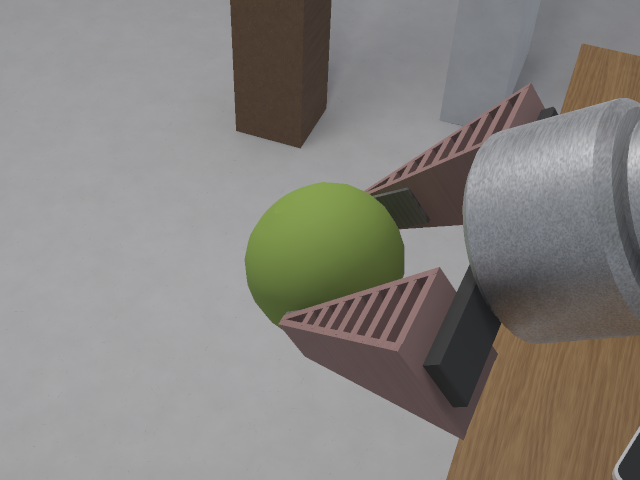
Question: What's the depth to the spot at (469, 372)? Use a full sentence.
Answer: By my estimate, the spot at (469, 372) is 25 centimeters from the camera.

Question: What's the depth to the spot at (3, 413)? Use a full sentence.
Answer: By my estimate, the spot at (3, 413) is 149 centimeters from the camera.

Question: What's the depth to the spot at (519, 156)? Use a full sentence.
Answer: By my estimate, the spot at (519, 156) is 25 centimeters from the camera.

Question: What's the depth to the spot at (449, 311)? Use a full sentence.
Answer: By my estimate, the spot at (449, 311) is 25 centimeters from the camera.

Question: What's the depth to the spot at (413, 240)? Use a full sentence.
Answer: By my estimate, the spot at (413, 240) is 182 centimeters from the camera.

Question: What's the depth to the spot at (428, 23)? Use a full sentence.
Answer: By my estimate, the spot at (428, 23) is 245 centimeters from the camera.

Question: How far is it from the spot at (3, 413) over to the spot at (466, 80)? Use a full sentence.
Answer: Measured in 3D, the distance from the spot at (3, 413) to the spot at (466, 80) is 125 centimeters.

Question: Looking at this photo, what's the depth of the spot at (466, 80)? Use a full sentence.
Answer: The estimated depth of the spot at (466, 80) from the camera is 202 centimeters.

